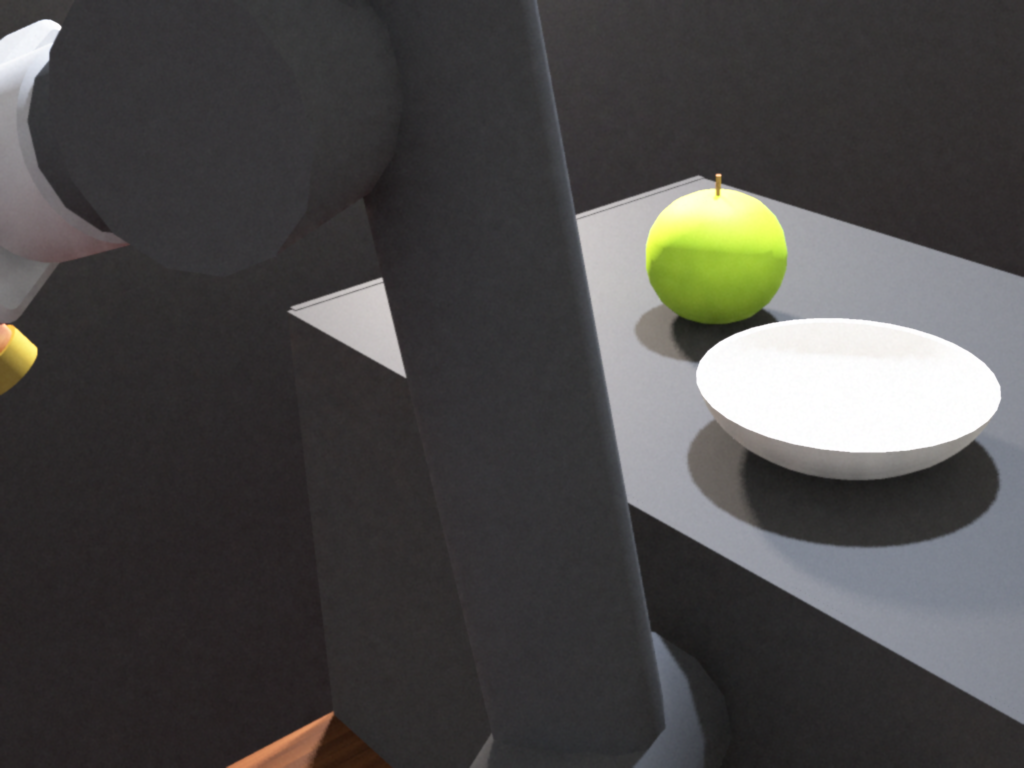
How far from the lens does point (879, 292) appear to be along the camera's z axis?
0.732 metres

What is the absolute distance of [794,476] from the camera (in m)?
0.569

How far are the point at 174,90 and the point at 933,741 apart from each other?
0.314 metres

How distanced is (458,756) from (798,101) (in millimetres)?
749

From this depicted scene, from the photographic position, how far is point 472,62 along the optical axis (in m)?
0.389

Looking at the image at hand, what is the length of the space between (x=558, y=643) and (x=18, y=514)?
0.549 metres

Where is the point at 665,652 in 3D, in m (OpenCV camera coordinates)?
(0.058, 0.101, 0.529)

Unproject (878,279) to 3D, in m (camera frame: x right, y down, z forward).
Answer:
(0.194, -0.055, 0.747)

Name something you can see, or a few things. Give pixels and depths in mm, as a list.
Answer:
- bowl [847,396]: 619 mm

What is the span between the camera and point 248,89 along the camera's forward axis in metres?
0.352

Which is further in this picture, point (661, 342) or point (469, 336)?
point (661, 342)

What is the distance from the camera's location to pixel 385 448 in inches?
27.50

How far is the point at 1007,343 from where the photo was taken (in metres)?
0.672

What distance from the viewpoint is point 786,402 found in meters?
0.616

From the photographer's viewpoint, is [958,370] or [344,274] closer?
[958,370]

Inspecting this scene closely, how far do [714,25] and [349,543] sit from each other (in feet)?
2.000

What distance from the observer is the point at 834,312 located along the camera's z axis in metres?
0.711
